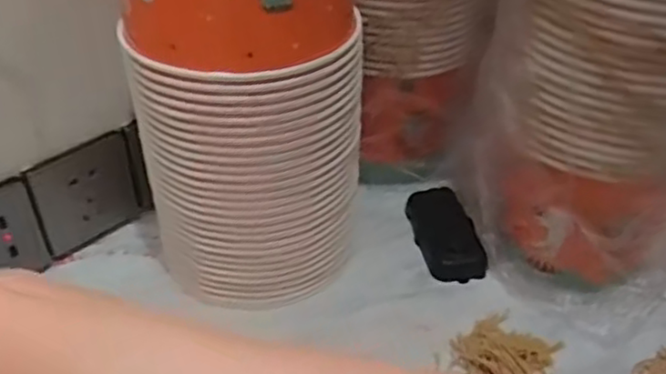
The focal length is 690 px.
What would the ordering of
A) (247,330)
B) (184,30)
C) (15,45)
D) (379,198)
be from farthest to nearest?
(379,198) → (247,330) → (15,45) → (184,30)

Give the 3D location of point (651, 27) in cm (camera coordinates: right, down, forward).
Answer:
(19.0, -9.5, 40.6)

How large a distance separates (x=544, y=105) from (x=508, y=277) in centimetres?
16.5

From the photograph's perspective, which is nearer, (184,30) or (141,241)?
(184,30)

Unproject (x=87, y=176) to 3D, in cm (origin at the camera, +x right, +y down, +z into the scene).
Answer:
(-19.9, -0.8, 57.3)

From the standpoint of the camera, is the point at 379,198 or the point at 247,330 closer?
the point at 247,330

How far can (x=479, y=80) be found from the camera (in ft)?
1.767

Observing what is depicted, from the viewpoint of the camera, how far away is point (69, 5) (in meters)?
0.515

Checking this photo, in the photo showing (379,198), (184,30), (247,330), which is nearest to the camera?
(184,30)

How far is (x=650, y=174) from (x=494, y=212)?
0.463ft

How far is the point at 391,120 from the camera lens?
62.7 centimetres

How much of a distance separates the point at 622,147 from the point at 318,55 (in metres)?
0.212

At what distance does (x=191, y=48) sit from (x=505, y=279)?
321 mm

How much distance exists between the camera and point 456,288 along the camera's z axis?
1.905ft

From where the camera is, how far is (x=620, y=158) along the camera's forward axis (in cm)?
46.0

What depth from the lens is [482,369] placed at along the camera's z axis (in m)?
0.495

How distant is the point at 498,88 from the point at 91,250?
367mm

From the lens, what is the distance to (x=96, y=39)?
531mm

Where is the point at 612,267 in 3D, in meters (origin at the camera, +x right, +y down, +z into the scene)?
(0.218, 0.063, 0.528)

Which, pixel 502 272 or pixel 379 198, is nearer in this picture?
pixel 502 272

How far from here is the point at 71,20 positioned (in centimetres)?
51.8

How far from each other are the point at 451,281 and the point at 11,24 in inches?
15.31

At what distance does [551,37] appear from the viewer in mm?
455
